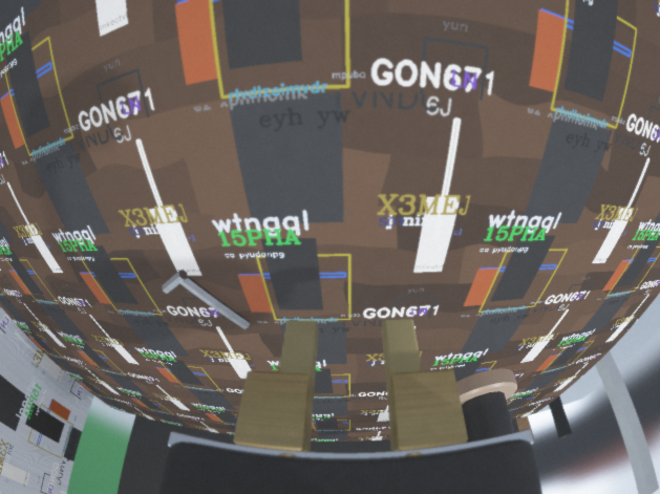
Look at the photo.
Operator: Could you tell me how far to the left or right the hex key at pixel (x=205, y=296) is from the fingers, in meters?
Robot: left: 0.095 m
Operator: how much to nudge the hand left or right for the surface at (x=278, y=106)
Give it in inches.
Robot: left: 1.2 in
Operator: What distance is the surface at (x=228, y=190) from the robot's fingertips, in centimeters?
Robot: 8.7 cm
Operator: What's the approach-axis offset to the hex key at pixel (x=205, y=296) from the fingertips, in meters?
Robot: 0.042 m
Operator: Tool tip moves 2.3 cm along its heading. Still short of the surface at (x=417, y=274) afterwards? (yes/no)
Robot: yes
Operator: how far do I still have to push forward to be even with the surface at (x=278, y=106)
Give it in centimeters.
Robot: 4.5 cm
